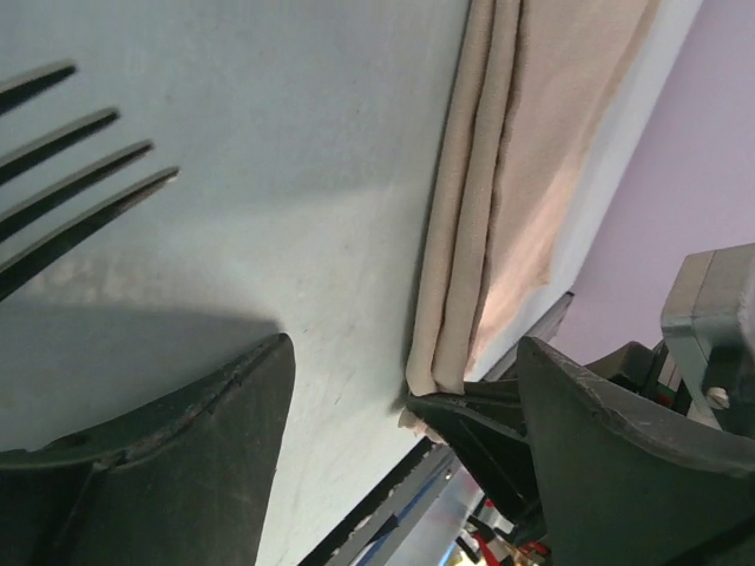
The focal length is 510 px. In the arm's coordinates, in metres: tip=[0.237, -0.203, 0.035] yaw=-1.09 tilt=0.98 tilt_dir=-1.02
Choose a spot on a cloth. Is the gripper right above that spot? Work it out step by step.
Cloth: at (549, 52)
Where the gripper would land: (320, 302)
Error right in the image ~ 0.154 m
Error up in the image ~ 0.028 m
Image right, in the arm's axes = (cos(yaw), sin(yaw)) = (cos(-1.09), sin(-1.09)) = (0.462, -0.887)
Image up, in the arm's axes = (-sin(yaw), cos(yaw)) = (0.887, 0.462)
Move = error right * image right + error up * image up = 0.154 * (0.462, -0.887) + 0.028 * (0.887, 0.462) = (0.096, -0.124) m
New position = tip + move = (0.237, -0.203) + (0.096, -0.124) = (0.333, -0.327) m
Distance to move = sqrt(0.096**2 + (-0.124)**2) = 0.157 m
Lined up (within 0.02 m)? 0.157 >= 0.02, so no
